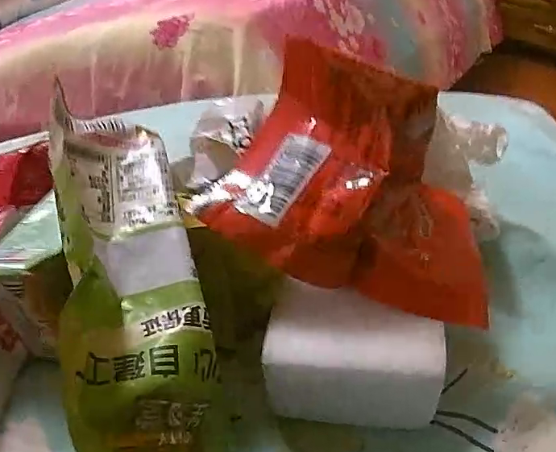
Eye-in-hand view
How far into the scene is the point at <286, 34>, counting from the camera? 694 millimeters.
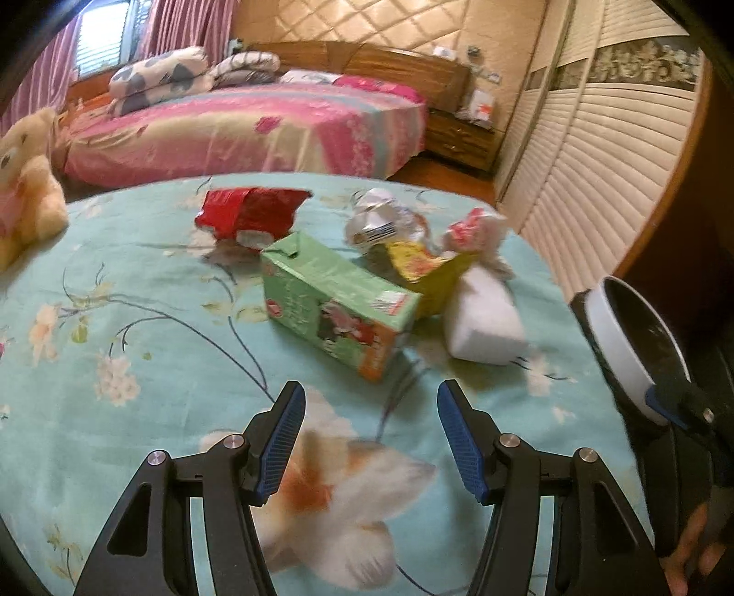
How far into the scene is the point at <174, 155>, counting from the camera? 575 millimeters.
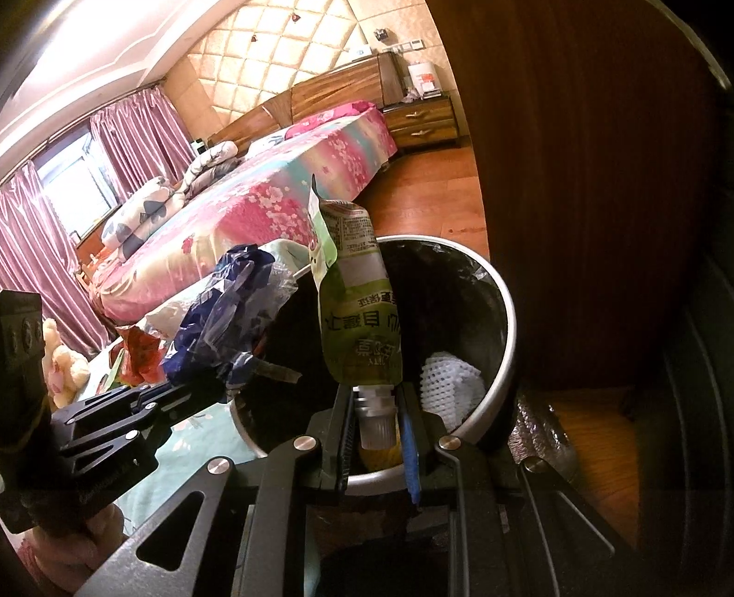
How far into the scene is the point at <292, 150>, counting from the camera? 1155 millimeters.
